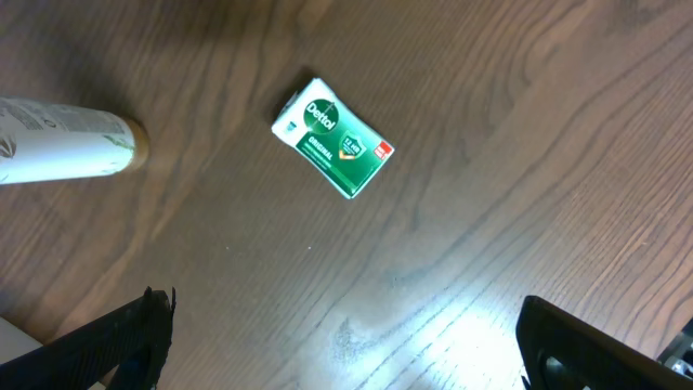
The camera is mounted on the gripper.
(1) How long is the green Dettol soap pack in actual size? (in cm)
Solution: 8.8
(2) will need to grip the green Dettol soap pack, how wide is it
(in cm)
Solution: 5.0
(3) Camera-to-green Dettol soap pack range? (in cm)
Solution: 27.5
